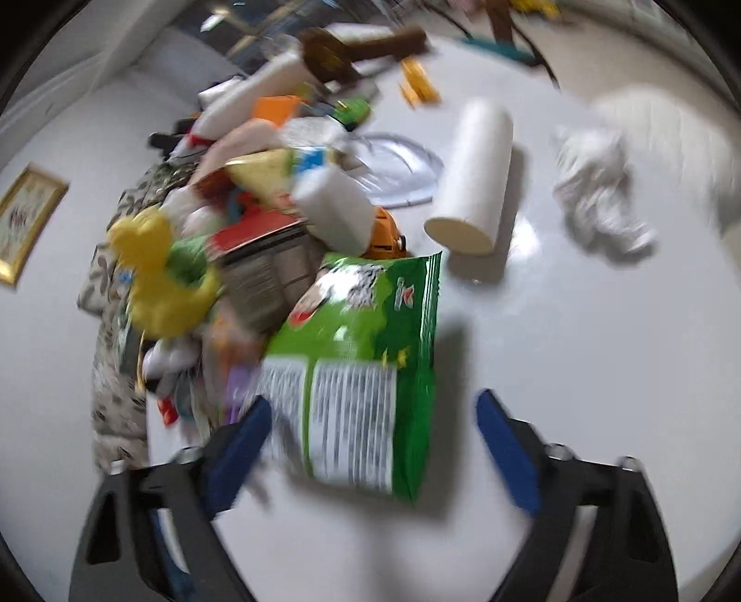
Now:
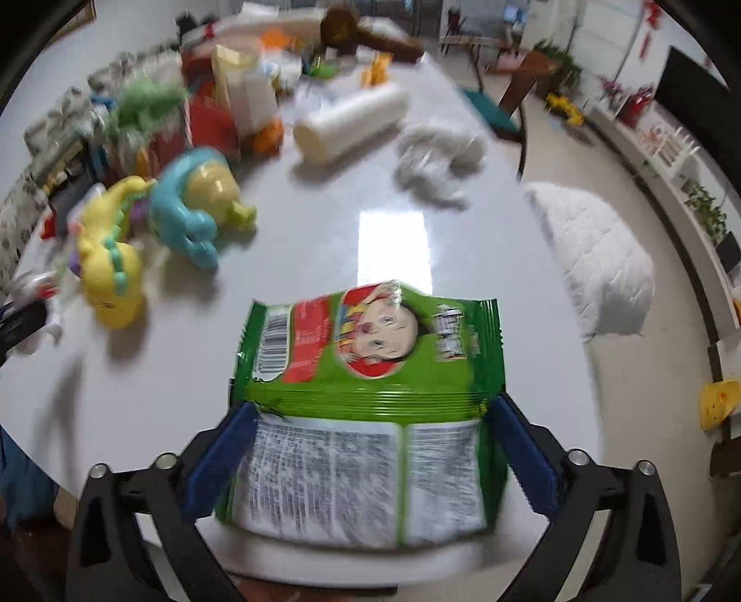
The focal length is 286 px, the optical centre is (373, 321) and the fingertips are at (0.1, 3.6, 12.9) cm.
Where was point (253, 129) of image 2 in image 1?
[362, 244]
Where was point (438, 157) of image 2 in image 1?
[614, 198]
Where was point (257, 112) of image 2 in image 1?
[357, 220]
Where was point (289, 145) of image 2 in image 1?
[415, 237]
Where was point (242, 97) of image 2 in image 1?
[329, 213]
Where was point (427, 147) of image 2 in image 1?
[595, 186]
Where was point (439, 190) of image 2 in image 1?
[630, 240]
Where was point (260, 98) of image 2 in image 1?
[352, 201]
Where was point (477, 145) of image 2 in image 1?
[619, 148]
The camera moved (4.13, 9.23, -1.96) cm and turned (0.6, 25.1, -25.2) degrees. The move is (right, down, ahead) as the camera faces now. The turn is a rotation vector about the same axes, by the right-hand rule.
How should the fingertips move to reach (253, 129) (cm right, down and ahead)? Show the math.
Match in image 1: (362, 244)
Lens distortion: too large to triangulate
Depth by eye ≈ 17.4 cm
Right of the camera ≈ -9.5 cm
Down from the camera ≈ -15.3 cm
From the fingertips = (right, down, depth) - fingertips = (-9.5, -15.3, 17.4) - (0.1, 3.6, 12.9) = (-9.6, -18.9, 4.5) cm
Between the fingers? no
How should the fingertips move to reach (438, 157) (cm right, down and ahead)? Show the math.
Match in image 1: (614, 198)
Lens distortion: too large to triangulate
Depth by eye ≈ 16.2 cm
Right of the camera ≈ 4.3 cm
Down from the camera ≈ -10.8 cm
From the fingertips = (right, down, depth) - fingertips = (4.3, -10.8, 16.2) - (0.1, 3.6, 12.9) = (4.2, -14.4, 3.3) cm
Between the fingers? no
